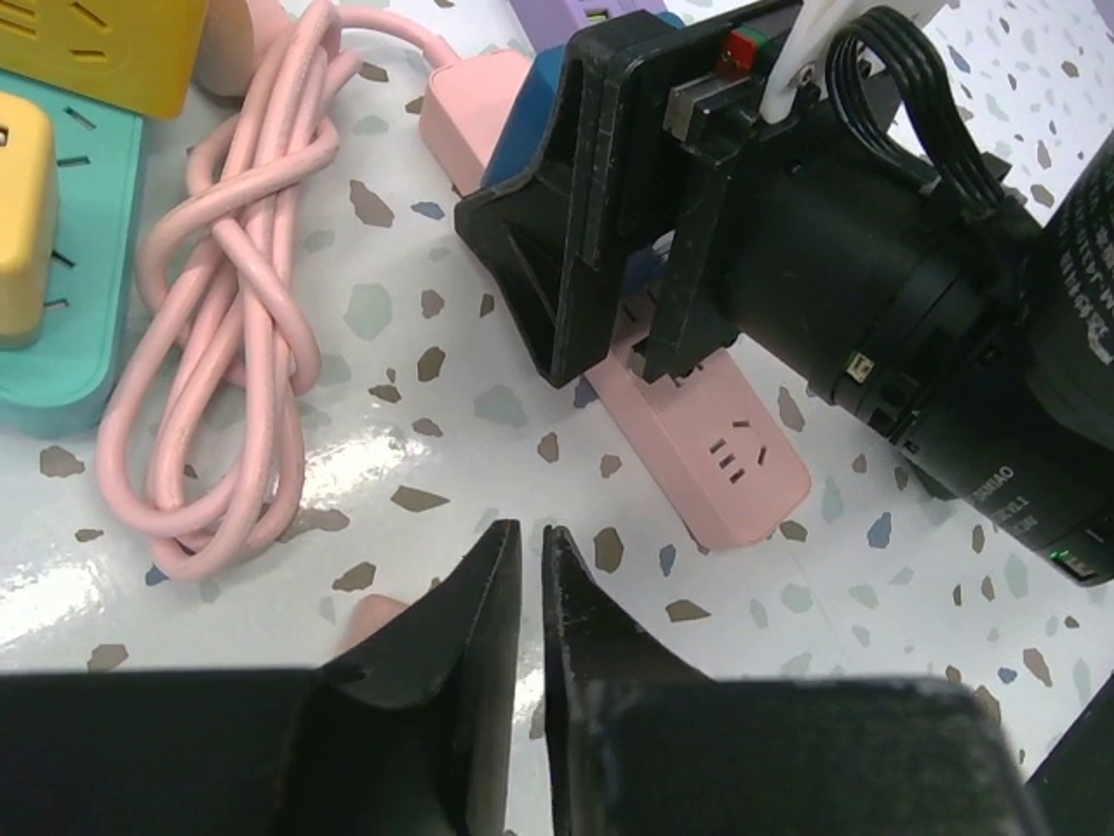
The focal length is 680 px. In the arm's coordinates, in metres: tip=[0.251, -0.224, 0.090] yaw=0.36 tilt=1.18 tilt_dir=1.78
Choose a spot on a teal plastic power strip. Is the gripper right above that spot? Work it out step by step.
Teal plastic power strip: pixel (56, 382)
Going straight down, the gripper lands at: (453, 570)
Error right in the picture ≈ -0.109 m
Error up in the picture ≈ 0.038 m
Picture right, in the arm's axes = (cos(yaw), sin(yaw)) = (cos(0.36), sin(0.36)) = (0.936, 0.352)
Picture up, in the arm's axes = (-sin(yaw), cos(yaw)) = (-0.352, 0.936)
Move = error right × picture right + error up × picture up = -0.109 × (0.936, 0.352) + 0.038 × (-0.352, 0.936) = (-0.115, -0.003) m
Target = tip + move = (0.251, -0.224) + (-0.115, -0.003) = (0.136, -0.227) m
Distance to move = √((-0.115)² + (-0.003)²) = 0.115 m
Lined up (within 0.02 m)? 0.115 ≥ 0.02, so no
